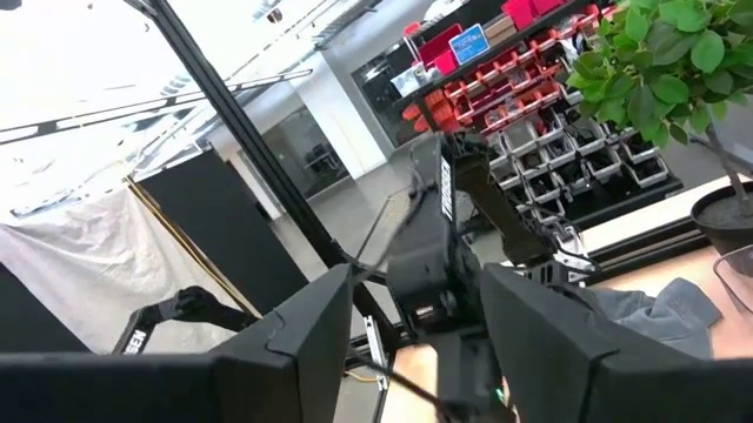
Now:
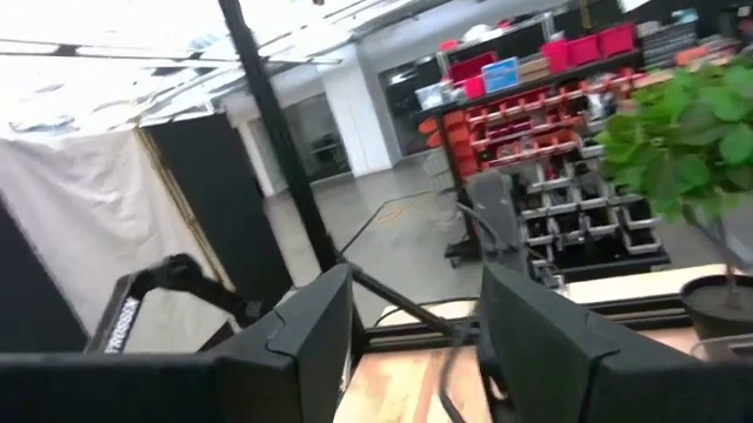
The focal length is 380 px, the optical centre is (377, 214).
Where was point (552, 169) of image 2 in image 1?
[543, 124]
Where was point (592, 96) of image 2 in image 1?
[565, 42]
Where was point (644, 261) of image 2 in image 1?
[656, 191]
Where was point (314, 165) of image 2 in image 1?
[312, 177]
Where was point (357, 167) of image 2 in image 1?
[353, 169]
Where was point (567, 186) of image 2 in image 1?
[562, 136]
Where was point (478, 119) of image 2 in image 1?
[458, 92]
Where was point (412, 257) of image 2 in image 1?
hidden
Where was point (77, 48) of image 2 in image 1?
[57, 123]
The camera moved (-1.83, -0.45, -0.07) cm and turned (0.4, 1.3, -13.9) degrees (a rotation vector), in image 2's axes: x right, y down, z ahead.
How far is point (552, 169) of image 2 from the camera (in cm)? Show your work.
Same point in image 1: (543, 124)
Lens distortion: small
Without the rotation = (543, 124) rotated by (-0.4, -1.3, 13.9) degrees = (549, 169)
Disparity in x = 549 - 552 = -3 px, too small to triangulate
Depth by eye ≈ 222.7 cm
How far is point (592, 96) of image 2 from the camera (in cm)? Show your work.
Same point in image 1: (565, 42)
Lens distortion: small
Without the rotation = (565, 42) rotated by (-0.4, -1.3, 13.9) degrees = (589, 96)
Disparity in x = 589 - 592 = -3 px, too small to triangulate
Depth by eye ≈ 197.4 cm
